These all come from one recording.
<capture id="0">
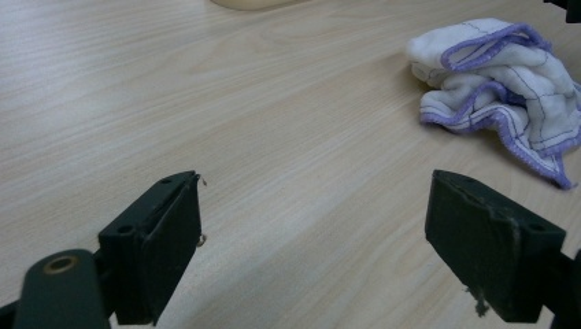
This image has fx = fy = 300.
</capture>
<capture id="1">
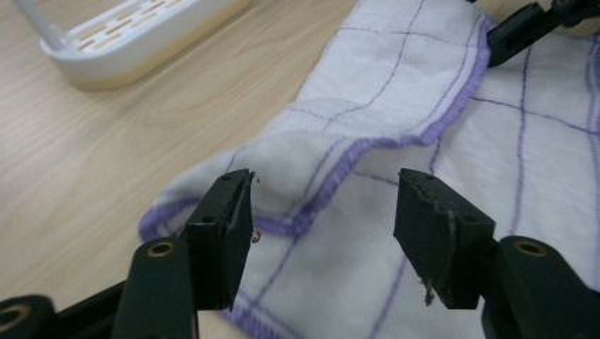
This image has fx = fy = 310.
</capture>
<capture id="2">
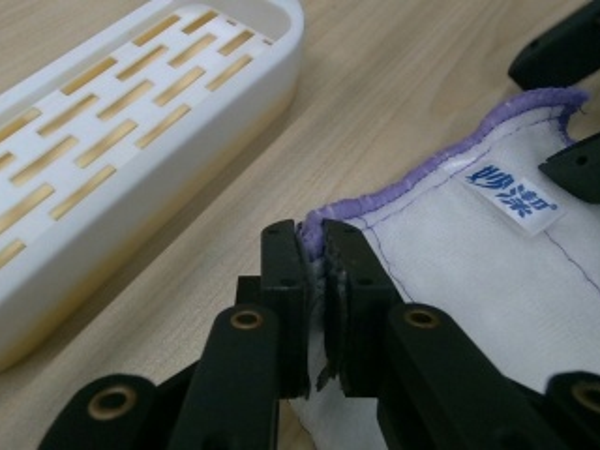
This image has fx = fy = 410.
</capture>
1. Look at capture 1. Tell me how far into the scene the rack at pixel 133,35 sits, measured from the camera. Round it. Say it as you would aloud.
nineteen centimetres
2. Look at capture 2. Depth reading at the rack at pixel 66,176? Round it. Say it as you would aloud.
eleven centimetres
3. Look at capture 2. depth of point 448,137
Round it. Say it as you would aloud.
fifteen centimetres
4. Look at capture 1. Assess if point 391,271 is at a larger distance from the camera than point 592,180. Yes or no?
no
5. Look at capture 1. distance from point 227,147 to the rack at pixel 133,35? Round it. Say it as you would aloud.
ten centimetres
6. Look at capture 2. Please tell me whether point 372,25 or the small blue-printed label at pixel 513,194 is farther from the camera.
point 372,25
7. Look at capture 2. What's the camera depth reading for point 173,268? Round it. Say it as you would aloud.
eleven centimetres
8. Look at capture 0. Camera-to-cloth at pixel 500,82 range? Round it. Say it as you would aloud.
twenty centimetres
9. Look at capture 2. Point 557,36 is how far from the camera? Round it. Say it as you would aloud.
fourteen centimetres
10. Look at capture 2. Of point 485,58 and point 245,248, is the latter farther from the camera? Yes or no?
no
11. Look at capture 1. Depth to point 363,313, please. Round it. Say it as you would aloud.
twelve centimetres
